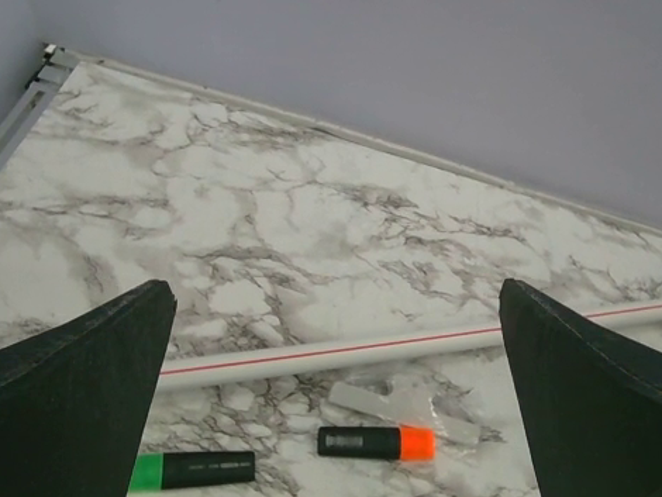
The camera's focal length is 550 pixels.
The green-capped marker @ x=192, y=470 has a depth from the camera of 17.7 in.
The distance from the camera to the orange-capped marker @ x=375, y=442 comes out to 19.3 in.
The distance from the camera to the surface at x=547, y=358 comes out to 4.4 in.
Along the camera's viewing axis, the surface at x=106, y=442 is 4.5 in out.
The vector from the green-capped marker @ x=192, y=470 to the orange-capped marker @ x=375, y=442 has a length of 6.1 in.
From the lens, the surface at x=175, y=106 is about 25.9 in away.
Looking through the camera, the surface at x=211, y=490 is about 18.0 in away.
